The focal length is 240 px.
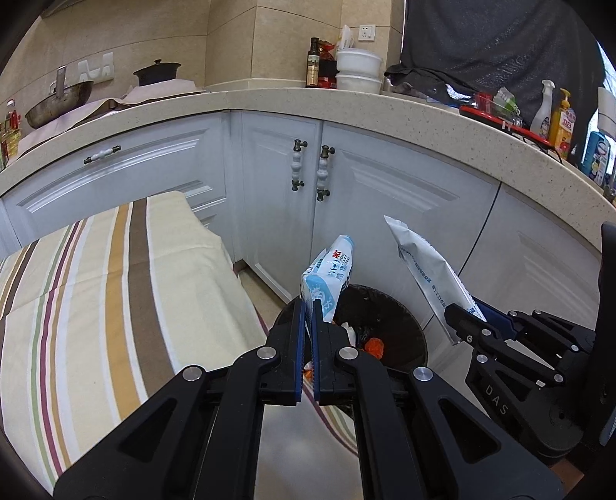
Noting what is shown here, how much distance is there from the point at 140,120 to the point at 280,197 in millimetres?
455

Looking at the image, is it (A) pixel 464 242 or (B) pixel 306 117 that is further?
(B) pixel 306 117

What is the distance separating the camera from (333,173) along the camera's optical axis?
45.0cm

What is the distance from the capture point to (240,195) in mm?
777

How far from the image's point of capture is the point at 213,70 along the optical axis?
0.812 m

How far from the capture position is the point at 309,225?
567 millimetres

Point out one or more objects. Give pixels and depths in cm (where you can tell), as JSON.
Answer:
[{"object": "blue-and-white sachet", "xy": [327, 277], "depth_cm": 14.2}, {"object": "striped tablecloth", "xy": [96, 289]}]

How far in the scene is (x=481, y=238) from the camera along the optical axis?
28.0 centimetres

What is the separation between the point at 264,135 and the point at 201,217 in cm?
37.9

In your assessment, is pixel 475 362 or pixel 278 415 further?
pixel 278 415

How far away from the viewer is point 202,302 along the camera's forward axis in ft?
0.634

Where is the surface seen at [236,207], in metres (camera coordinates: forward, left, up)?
(0.824, 0.261, 0.150)

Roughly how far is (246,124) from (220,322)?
59.6 cm

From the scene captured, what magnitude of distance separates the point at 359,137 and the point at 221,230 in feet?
2.137

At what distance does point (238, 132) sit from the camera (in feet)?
2.106

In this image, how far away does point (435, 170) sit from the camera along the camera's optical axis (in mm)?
299

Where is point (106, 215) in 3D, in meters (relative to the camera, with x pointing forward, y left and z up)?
(0.307, 0.362, 0.059)
